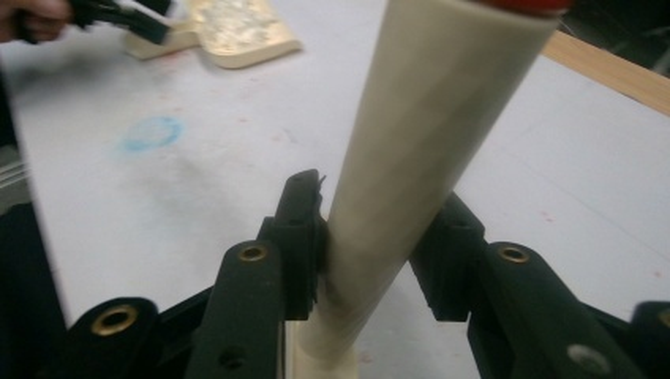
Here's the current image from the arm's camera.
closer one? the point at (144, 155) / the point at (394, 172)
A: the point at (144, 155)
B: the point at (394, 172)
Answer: B: the point at (394, 172)
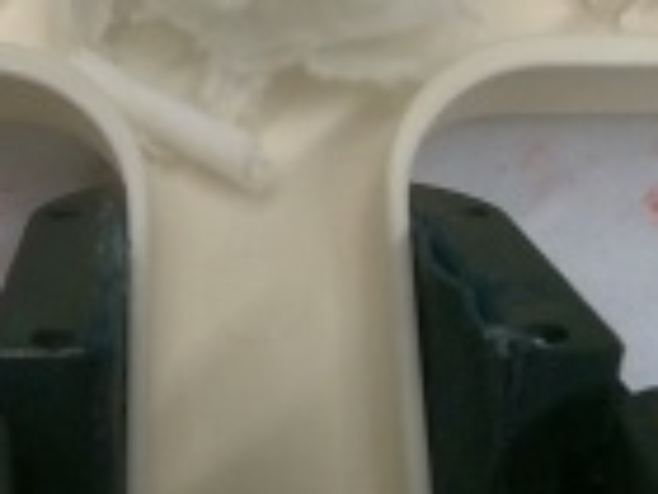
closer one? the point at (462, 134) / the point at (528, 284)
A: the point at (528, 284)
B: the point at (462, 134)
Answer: A: the point at (528, 284)
